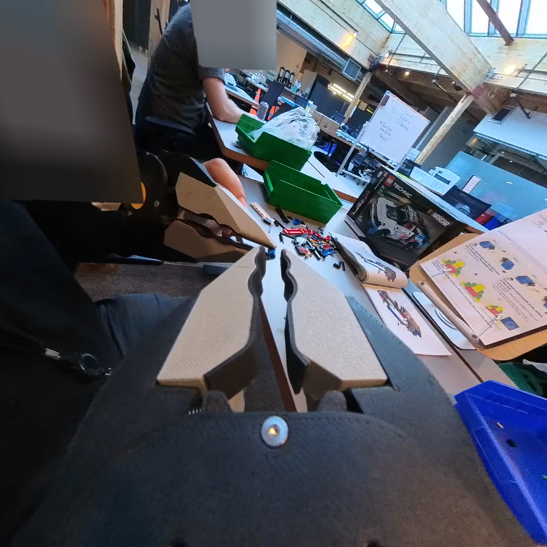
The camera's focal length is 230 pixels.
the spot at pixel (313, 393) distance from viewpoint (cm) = 7
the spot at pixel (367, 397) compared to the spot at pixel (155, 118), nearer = spot at pixel (367, 397)
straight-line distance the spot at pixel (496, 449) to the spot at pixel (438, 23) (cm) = 740
